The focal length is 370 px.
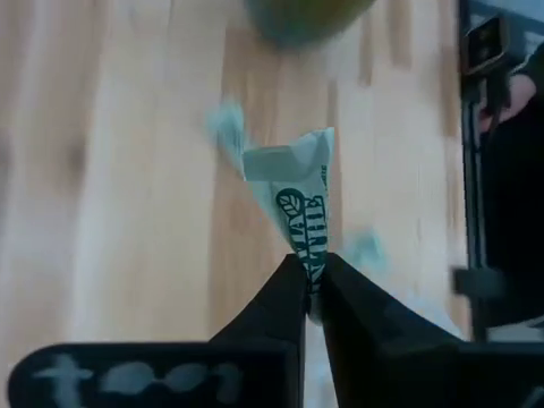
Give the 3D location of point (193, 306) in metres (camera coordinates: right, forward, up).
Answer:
(-0.054, 0.252, -0.070)

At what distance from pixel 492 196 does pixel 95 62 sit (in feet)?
1.157

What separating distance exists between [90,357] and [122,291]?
22.7 centimetres

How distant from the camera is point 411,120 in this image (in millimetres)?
327

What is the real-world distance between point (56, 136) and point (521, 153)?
0.416m

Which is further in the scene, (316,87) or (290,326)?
(316,87)

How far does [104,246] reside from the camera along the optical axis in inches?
9.59

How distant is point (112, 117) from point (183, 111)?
4.8 centimetres

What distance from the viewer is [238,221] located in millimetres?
270

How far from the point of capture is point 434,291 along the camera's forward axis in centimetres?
30.6

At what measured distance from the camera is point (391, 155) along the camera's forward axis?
12.40 inches

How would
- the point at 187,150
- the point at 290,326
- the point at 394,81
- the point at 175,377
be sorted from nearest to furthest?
the point at 175,377, the point at 290,326, the point at 187,150, the point at 394,81

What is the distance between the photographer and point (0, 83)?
9.51 inches

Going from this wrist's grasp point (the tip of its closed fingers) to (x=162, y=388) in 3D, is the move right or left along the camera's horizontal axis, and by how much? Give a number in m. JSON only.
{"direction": "left", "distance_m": 0.024}

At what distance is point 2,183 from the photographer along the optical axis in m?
0.233

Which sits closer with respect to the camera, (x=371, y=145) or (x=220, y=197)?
(x=220, y=197)

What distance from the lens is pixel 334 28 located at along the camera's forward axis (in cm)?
25.2

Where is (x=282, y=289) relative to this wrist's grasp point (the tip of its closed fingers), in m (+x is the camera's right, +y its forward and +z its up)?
(-0.011, -0.029, 0.002)

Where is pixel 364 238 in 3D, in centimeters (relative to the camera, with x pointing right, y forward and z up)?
(7.5, 29.5, -2.8)

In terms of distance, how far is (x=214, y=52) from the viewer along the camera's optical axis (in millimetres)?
285

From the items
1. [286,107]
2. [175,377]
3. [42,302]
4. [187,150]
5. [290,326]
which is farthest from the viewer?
[286,107]

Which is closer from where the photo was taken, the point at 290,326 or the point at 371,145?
the point at 290,326

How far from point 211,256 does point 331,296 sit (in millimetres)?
188

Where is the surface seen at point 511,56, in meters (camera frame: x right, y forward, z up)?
(0.202, 0.302, 0.125)

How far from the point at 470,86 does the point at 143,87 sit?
0.295 metres

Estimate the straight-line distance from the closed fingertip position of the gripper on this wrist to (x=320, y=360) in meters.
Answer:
0.189

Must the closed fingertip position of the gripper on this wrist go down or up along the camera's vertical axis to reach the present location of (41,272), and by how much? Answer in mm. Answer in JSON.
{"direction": "down", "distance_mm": 23}
